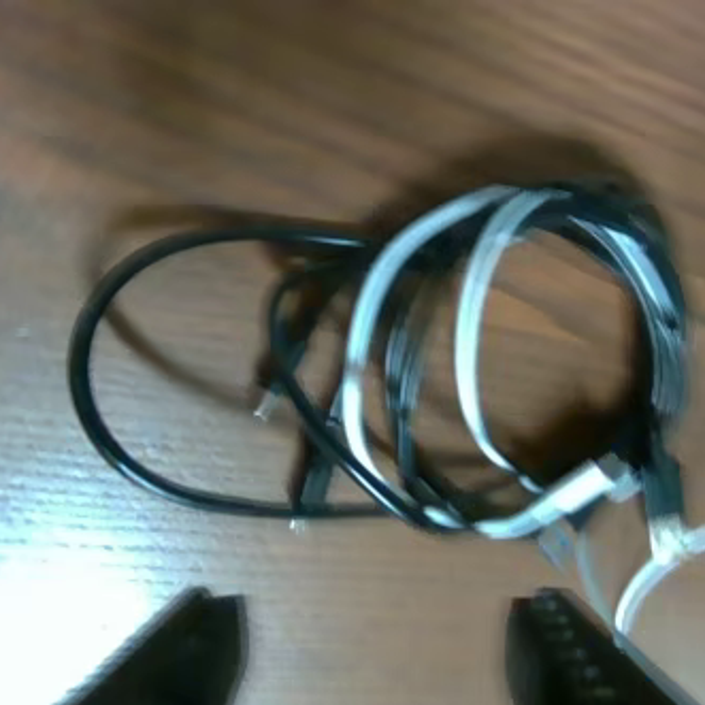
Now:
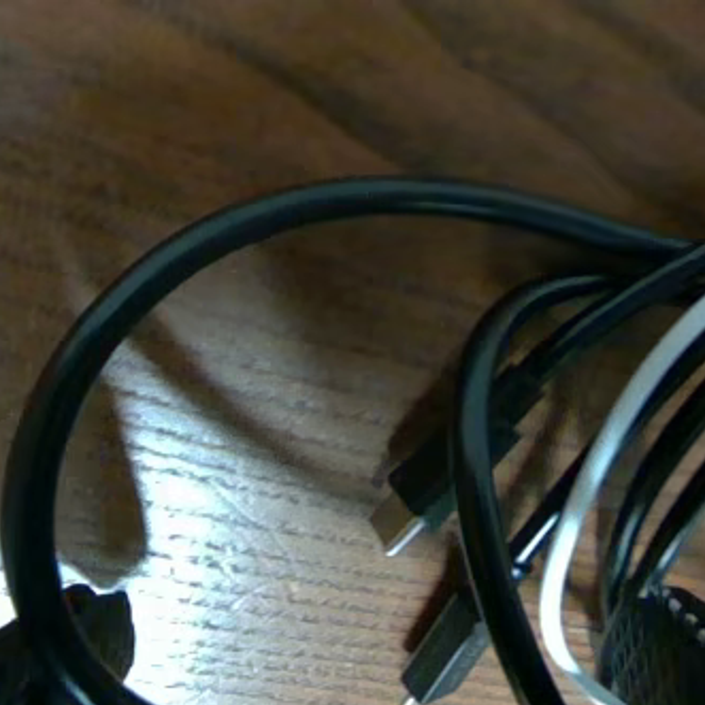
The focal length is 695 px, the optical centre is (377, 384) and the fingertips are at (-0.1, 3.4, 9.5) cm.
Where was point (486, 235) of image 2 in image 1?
[268, 246]
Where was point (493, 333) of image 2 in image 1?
[281, 299]
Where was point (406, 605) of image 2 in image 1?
[283, 466]
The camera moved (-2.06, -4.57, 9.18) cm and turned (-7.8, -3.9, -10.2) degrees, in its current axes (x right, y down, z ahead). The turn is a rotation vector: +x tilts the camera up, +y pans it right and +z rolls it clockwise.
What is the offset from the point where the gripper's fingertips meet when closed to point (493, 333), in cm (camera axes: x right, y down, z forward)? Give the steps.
Same point in image 1: (281, 299)
Lens distortion: small
Corrected for the turn = (281, 299) rotated by (7.8, 3.9, 10.2) degrees = (352, 190)
Parallax in y = 190 - 333 = -143 px
Pixels from centre = 190 - 384 = -194 px
Depth = (focal length * move down - pixels from centre * move ahead) / parallax = (695 * (-4.57) - (-194) * 9.18) / (-143) = (-3176.15 - (-1780.92)) / (-143) = -1395.23 / (-143) = 9.8 cm
Right of the camera = (x - centre x) * depth / focal length = (493 - 377) * 9.8 / 695 = 1.6 cm
Down from the camera = (y - centre y) * depth / focal length = (333 - 384) * 9.8 / 695 = -0.7 cm
From the fingertips = (right, down, depth) - fingertips = (1.6, -0.7, 9.8) - (-0.1, 3.4, 9.5) = (1.7, -4.1, 0.3) cm
Between the fingers? no
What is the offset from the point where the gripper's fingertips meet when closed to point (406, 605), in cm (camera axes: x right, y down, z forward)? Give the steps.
Same point in image 1: (283, 466)
Lens distortion: small
Corrected for the turn = (283, 466) rotated by (7.8, 3.9, 10.2) degrees = (327, 358)
Parallax in y = 358 - 605 = -247 px
Pixels from centre = 358 - 384 = -26 px
Depth = (focal length * move down - pixels from centre * move ahead) / parallax = (695 * (-4.57) - (-26) * 9.18) / (-247) = (-3176.15 - (-238.68)) / (-247) = -2937.47 / (-247) = 11.9 cm
Right of the camera = (x - centre x) * depth / focal length = (406 - 377) * 11.9 / 695 = 0.5 cm
Down from the camera = (y - centre y) * depth / focal length = (605 - 384) * 11.9 / 695 = 3.8 cm
From the fingertips = (right, down, depth) - fingertips = (0.5, 3.8, 11.9) - (-0.1, 3.4, 9.5) = (0.6, 0.4, 2.4) cm
Between the fingers? no
